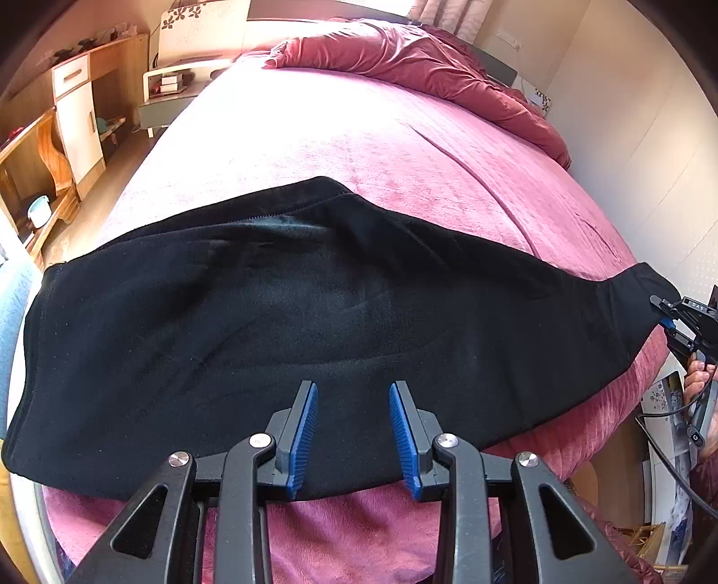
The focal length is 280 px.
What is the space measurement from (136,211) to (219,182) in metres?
0.106

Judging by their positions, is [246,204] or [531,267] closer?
[246,204]

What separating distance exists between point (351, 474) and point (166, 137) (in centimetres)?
53.4

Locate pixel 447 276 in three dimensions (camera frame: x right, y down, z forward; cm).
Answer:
(8.7, -3.3, 24.3)

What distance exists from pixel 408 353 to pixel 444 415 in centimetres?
5.2

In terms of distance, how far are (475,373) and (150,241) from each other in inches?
11.35

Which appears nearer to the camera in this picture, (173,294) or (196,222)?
(173,294)

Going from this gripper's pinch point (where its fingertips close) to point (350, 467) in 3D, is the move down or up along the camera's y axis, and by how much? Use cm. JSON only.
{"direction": "down", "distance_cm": 5.7}

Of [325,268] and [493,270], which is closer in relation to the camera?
[325,268]

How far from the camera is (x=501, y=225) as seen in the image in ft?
1.116

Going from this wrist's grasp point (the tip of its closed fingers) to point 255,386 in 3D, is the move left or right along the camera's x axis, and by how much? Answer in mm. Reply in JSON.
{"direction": "left", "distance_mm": 59}

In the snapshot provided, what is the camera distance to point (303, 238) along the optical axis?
0.219 meters

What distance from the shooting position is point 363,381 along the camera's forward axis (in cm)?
17.7

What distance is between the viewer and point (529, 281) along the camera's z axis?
27.1cm

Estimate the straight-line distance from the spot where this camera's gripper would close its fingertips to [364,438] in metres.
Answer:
0.050

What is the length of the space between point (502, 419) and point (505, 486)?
14.2 cm

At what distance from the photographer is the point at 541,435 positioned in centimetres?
19.4

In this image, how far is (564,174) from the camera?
88.5 centimetres

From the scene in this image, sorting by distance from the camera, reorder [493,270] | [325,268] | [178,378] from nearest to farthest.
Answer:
[178,378] < [325,268] < [493,270]

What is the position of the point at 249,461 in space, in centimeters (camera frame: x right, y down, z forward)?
(-3.0, 4.3, 6.8)

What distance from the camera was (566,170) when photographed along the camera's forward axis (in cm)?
109.8

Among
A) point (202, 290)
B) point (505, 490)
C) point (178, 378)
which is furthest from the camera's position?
point (202, 290)

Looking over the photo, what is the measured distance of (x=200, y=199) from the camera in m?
0.245

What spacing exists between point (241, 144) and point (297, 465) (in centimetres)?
39.7

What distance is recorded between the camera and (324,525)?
0.137 metres

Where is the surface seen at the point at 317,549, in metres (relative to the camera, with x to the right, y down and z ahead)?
(-0.022, 0.151, 0.127)

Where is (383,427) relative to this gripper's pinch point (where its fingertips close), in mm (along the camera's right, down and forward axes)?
(19, 38, 32)
